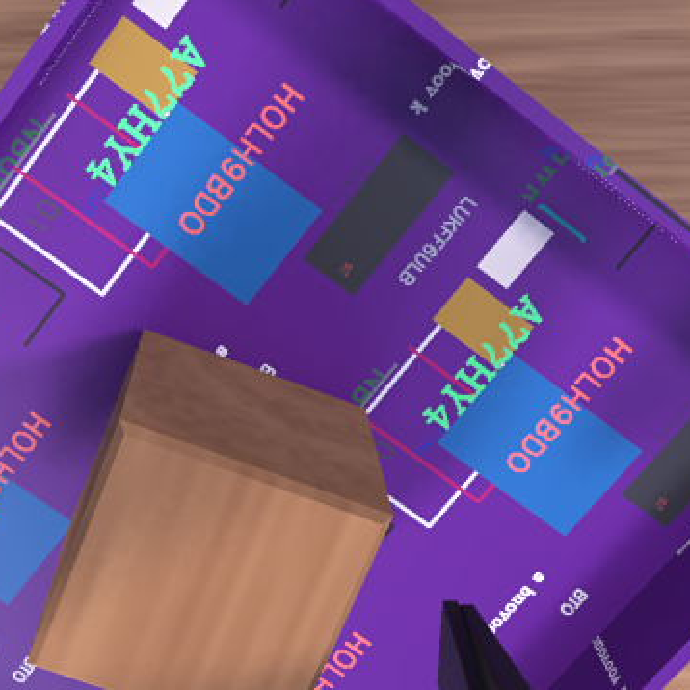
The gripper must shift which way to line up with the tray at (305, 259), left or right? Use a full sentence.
Relative to the end effector, the tray at (305, 259) falls on the right.
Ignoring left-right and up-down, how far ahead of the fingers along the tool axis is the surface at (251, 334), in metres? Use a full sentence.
In the gripper's forward direction, the gap from the tips to the surface at (251, 334) measures 0.030 m.
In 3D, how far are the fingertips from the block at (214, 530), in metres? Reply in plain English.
Straight-line range from the fingertips to the block at (214, 530): 0.027 m.
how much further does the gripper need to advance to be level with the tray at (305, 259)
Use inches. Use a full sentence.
Along where the gripper points, the separation between its tips and the tray at (305, 259) is 1.2 in.
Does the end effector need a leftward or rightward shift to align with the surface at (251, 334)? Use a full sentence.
In the photo, the surface at (251, 334) is found to the right of the gripper.
